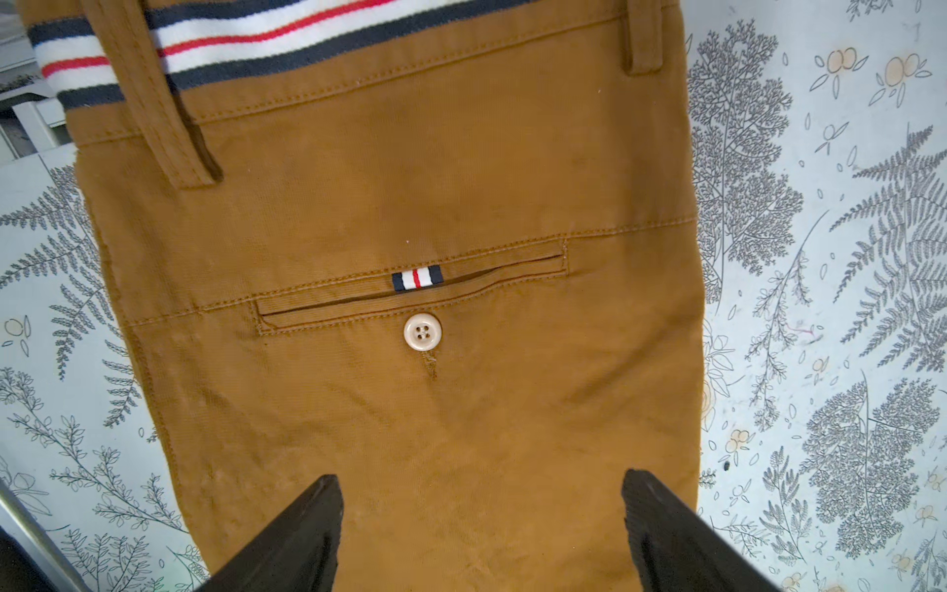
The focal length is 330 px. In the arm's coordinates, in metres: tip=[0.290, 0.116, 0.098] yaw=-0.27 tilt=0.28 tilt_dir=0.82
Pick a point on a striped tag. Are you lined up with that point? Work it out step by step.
Striped tag: pixel (425, 276)
Spot straight below the gripper: (458, 375)
Error right in the picture ≈ -0.014 m
Error up in the picture ≈ 0.045 m
Picture right, in the arm's axes = (cos(yaw), sin(yaw)) = (cos(-0.27), sin(-0.27)) = (0.964, -0.267)
Picture up, in the arm's axes = (-sin(yaw), cos(yaw)) = (0.267, 0.964)
Move = error right · picture right + error up · picture up = -0.014 · (0.964, -0.267) + 0.045 · (0.267, 0.964) = (-0.001, 0.047) m
New position = tip + move = (0.290, 0.116) + (-0.001, 0.047) = (0.289, 0.163) m
Length of the move = √((-0.001)² + 0.047²) = 0.047 m
Lined up (within 0.02 m)? 0.047 ≥ 0.02, so no
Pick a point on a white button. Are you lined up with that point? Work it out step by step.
White button: pixel (422, 327)
Spot straight below the gripper: (458, 375)
Error right in the picture ≈ -0.017 m
Error up in the picture ≈ 0.023 m
Picture right, in the arm's axes = (cos(yaw), sin(yaw)) = (cos(-0.27), sin(-0.27)) = (0.964, -0.267)
Picture up, in the arm's axes = (-sin(yaw), cos(yaw)) = (0.267, 0.964)
Move = error right · picture right + error up · picture up = -0.017 · (0.964, -0.267) + 0.023 · (0.267, 0.964) = (-0.010, 0.027) m
New position = tip + move = (0.290, 0.116) + (-0.010, 0.027) = (0.280, 0.143) m
Length of the move = √((-0.010)² + 0.027²) = 0.029 m
Lined up (within 0.02 m)? 0.029 ≥ 0.02, so no
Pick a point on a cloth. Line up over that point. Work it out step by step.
Cloth: pixel (471, 146)
Spot straight below the gripper: (458, 375)
Error right in the picture ≈ 0.006 m
Error up in the picture ≈ 0.095 m
Picture right, in the arm's axes = (cos(yaw), sin(yaw)) = (cos(-0.27), sin(-0.27)) = (0.964, -0.267)
Picture up, in the arm's axes = (-sin(yaw), cos(yaw)) = (0.267, 0.964)
Move = error right · picture right + error up · picture up = 0.006 · (0.964, -0.267) + 0.095 · (0.267, 0.964) = (0.031, 0.090) m
New position = tip + move = (0.290, 0.116) + (0.031, 0.090) = (0.321, 0.206) m
Length of the move = √(0.031² + 0.090²) = 0.095 m
Lined up to begin with (within 0.02 m)? 0.095 ≥ 0.02, so no
